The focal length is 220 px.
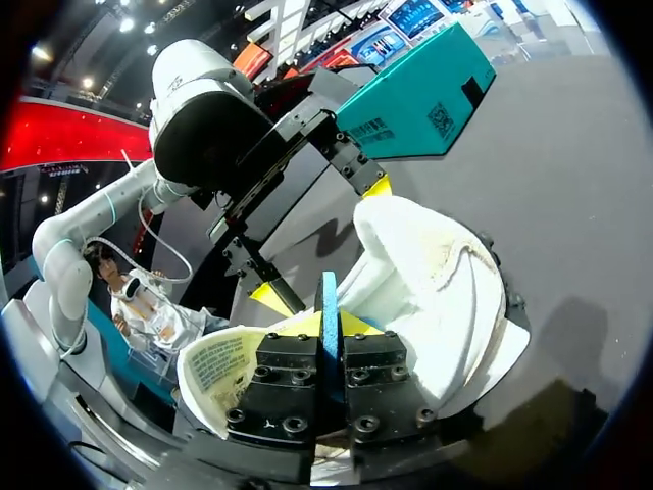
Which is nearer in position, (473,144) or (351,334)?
(351,334)

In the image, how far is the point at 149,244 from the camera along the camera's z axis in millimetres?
2202

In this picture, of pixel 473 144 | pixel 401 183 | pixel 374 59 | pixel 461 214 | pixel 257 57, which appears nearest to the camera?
pixel 461 214

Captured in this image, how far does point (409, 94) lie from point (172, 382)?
2.294m

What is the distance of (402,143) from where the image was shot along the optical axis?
331mm

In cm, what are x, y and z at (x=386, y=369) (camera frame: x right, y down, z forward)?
(1.9, 4.7, 6.4)

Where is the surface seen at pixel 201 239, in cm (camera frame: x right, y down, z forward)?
(-158.8, 4.7, 231.4)

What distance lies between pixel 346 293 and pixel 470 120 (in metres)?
0.338

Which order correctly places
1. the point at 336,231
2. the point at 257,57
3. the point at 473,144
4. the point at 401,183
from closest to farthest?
1. the point at 473,144
2. the point at 401,183
3. the point at 336,231
4. the point at 257,57

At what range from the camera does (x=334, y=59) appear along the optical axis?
483.3 centimetres

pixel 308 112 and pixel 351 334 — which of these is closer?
pixel 351 334

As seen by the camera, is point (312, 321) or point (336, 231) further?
point (336, 231)

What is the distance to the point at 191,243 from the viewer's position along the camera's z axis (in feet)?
7.511

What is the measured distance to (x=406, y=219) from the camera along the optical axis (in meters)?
0.085

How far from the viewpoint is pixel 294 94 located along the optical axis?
2.155m

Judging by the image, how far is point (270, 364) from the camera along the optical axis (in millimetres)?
70

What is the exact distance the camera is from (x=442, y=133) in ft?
0.844

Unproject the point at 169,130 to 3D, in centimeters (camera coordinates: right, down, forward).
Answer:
(-8.3, -5.4, 7.9)

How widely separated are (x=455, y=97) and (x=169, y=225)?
9.784ft

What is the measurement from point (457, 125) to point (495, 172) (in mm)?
133

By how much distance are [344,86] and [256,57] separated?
6.290m

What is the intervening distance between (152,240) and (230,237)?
3143mm

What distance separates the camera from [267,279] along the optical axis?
0.150 metres
